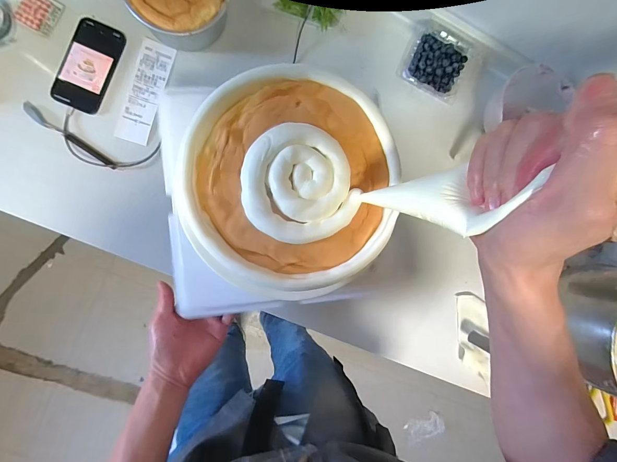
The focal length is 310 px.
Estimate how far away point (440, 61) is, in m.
0.584
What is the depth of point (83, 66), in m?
0.518
